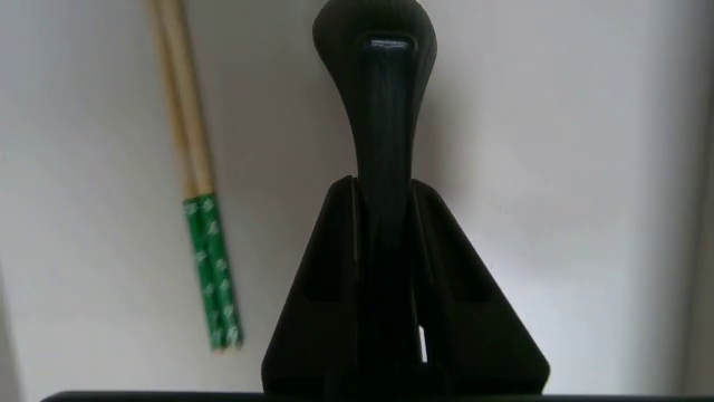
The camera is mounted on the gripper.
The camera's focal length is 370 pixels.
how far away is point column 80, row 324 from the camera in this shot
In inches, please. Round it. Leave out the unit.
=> 8
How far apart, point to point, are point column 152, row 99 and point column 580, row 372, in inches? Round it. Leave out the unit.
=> 10
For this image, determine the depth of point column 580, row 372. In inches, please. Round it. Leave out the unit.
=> 8
